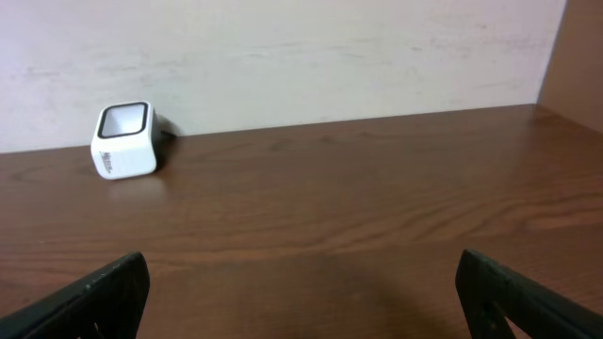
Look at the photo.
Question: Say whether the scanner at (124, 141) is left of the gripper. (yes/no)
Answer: Yes.

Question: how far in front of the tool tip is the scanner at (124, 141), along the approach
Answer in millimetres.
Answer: 349 mm.

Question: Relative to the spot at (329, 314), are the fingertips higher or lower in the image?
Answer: Higher.

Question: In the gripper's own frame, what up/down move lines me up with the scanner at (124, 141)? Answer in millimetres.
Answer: Down by 79 mm.

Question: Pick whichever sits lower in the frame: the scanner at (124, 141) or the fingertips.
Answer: The fingertips.

